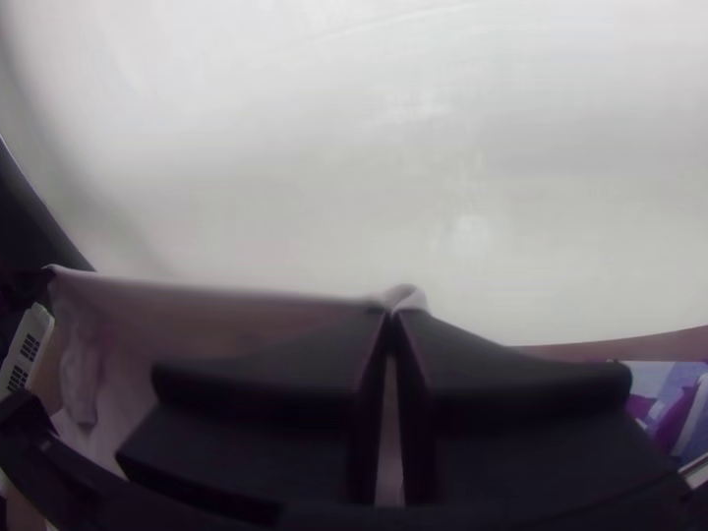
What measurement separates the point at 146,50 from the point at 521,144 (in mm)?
366

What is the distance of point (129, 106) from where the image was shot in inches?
12.13

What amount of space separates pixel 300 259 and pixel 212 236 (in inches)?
5.57

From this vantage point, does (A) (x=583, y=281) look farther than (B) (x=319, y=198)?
No

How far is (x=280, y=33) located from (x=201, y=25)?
82 mm

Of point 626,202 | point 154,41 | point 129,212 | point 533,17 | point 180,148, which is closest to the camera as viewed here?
point 533,17

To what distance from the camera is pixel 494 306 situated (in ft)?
0.864

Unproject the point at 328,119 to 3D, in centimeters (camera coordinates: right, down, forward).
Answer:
(-2.3, -12.0, 26.2)

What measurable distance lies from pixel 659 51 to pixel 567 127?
0.100 meters

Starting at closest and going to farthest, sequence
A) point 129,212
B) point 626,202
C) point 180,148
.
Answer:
point 626,202 → point 180,148 → point 129,212

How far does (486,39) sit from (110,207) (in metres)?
0.617

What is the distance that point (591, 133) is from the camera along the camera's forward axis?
18.8cm

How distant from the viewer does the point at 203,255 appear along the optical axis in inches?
18.49

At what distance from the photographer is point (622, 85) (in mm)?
155

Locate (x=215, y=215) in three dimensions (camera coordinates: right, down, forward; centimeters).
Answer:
(-17.8, -5.9, 40.5)

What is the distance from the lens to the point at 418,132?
0.247 metres

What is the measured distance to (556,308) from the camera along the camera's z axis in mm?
233

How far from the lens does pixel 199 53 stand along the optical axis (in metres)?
0.237

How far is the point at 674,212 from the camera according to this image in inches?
7.20

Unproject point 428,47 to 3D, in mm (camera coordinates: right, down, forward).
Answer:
(48, -148, 192)

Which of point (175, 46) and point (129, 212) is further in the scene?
point (129, 212)

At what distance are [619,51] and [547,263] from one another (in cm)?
17.6
